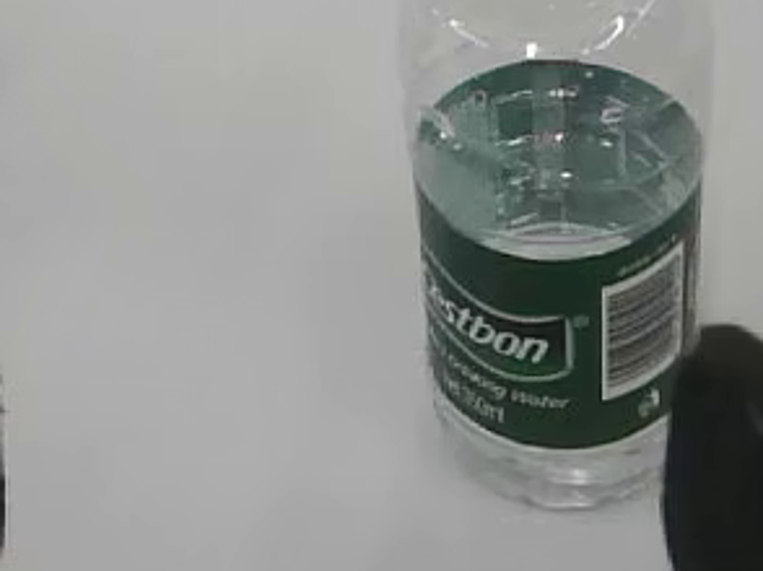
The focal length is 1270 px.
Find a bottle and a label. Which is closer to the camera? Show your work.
Bottle: pixel (556, 11), depth ~ 22.2 cm
Label: pixel (556, 354), depth ~ 25.0 cm
Comparison: 22.2 < 25.0
Answer: bottle
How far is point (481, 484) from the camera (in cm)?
28.7
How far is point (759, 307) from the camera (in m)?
0.321
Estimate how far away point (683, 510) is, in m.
0.114
